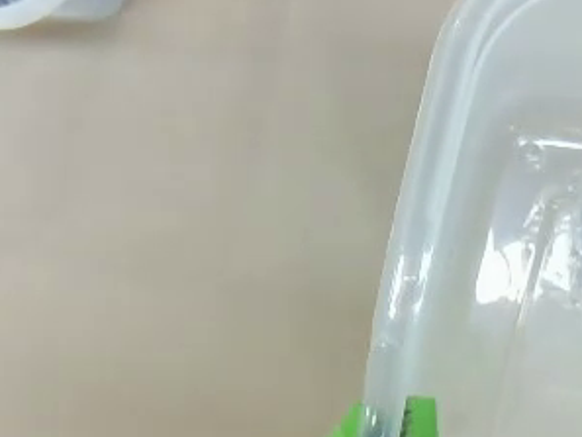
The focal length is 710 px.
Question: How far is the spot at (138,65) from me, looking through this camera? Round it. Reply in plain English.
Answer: From where the picture was taken, the spot at (138,65) is about 37 centimetres away.

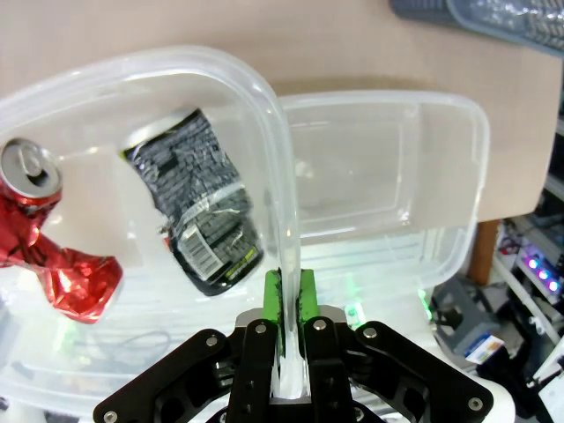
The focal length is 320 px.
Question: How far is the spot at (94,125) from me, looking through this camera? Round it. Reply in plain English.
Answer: From where the picture was taken, the spot at (94,125) is about 28 centimetres away.

